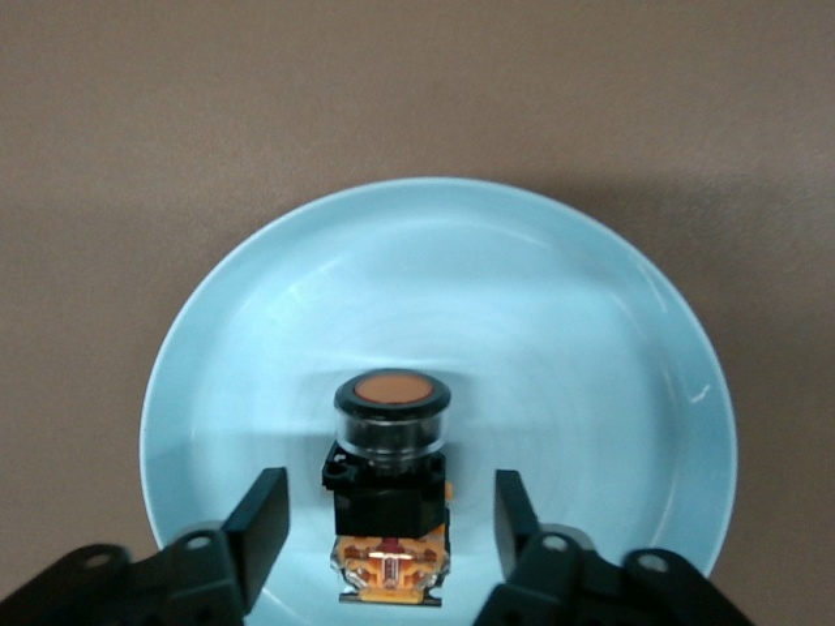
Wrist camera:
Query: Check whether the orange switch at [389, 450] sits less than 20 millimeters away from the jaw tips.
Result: No.
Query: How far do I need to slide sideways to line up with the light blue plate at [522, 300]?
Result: 1.6 inches to the right.
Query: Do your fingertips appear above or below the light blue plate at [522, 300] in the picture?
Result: Below.
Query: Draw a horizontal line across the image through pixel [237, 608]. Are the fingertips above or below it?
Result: Above.
